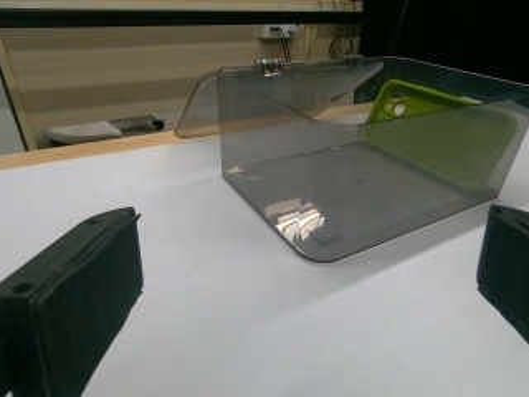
the box how wide
Answer in cm. Just the number.
25.4
Find the distance between the box and the camera. Answer in cm. Just the number.
20.6
